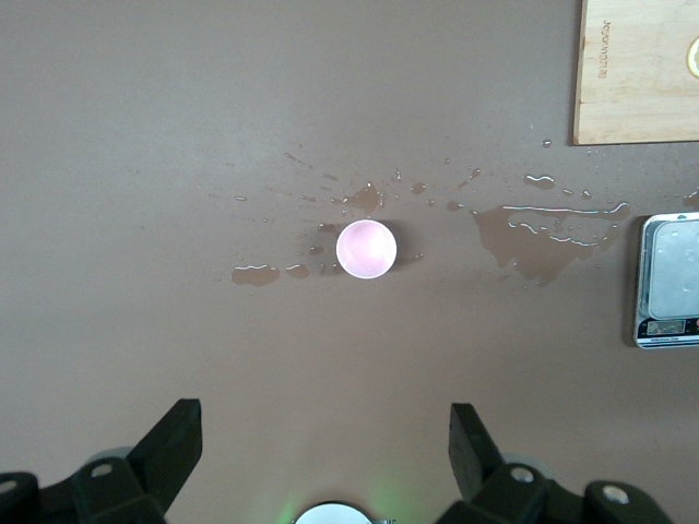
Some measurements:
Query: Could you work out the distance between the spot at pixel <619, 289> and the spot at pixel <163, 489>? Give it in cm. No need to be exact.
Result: 69
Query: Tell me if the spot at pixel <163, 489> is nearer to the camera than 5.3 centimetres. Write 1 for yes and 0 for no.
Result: 0
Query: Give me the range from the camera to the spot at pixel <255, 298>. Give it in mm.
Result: 650
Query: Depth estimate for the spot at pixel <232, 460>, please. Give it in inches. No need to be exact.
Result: 28
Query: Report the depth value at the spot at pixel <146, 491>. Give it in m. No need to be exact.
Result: 0.12
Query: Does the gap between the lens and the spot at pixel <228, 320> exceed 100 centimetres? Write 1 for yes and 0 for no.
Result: 0
